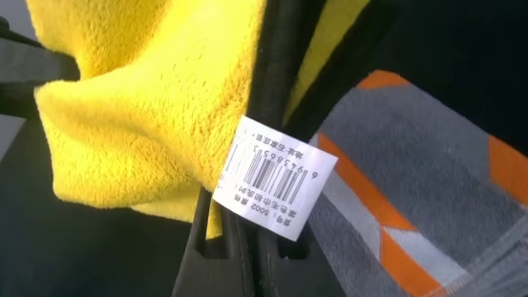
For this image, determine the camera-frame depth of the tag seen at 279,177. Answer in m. The camera is 0.077m from the tag seen at 279,177.
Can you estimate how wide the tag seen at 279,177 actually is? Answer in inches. Just about 1.0in.
